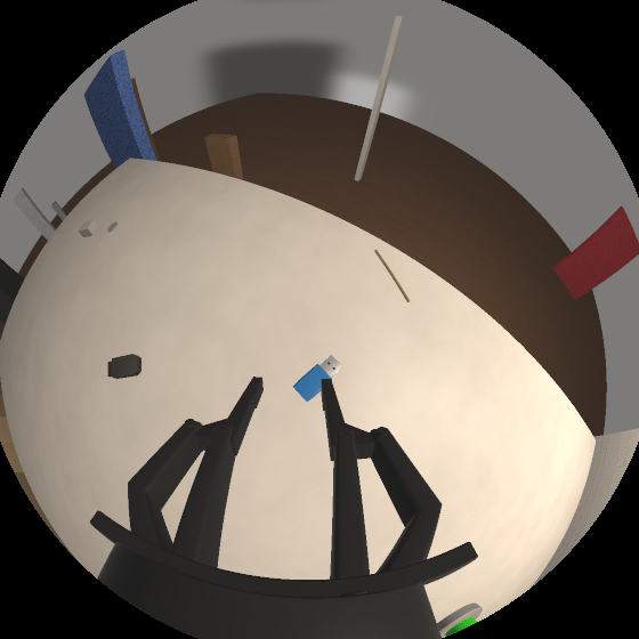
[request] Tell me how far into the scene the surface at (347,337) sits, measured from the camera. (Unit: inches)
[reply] ~6.5 inches
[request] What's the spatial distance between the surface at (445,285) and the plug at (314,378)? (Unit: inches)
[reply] ~6.5 inches
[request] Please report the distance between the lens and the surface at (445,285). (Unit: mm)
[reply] ~197 millimetres
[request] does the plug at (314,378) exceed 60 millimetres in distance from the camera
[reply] Yes
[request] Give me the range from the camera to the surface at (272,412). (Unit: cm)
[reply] ~14.0 centimetres
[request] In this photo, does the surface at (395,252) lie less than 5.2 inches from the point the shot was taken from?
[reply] No
